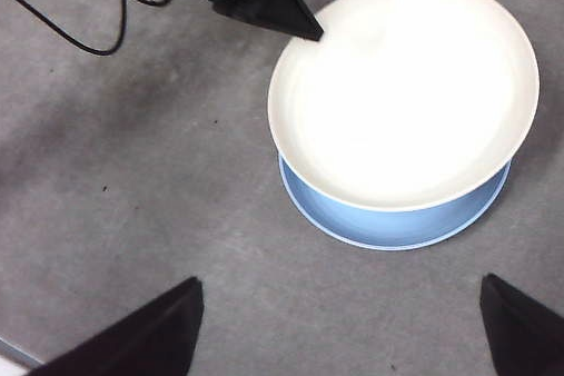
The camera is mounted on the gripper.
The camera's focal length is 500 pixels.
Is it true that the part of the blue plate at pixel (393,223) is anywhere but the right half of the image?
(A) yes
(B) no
(B) no
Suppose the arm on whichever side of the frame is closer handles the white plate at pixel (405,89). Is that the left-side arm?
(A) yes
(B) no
(B) no
